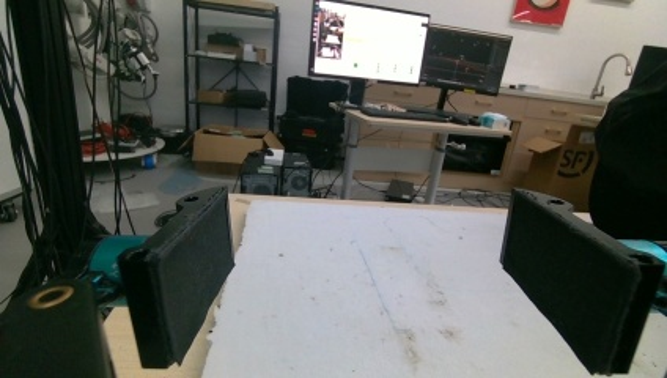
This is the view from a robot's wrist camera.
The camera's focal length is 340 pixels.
closer to camera: the point at (158, 178) or the point at (608, 44)?
I'd say the point at (158, 178).
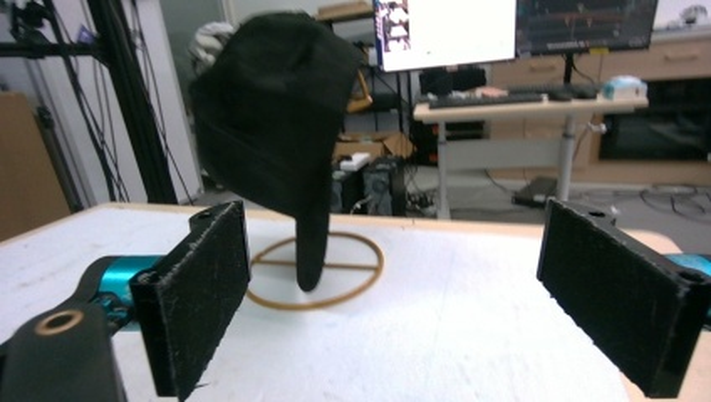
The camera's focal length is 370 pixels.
closer to camera: the point at (361, 116) or the point at (373, 143)?
I'd say the point at (373, 143).
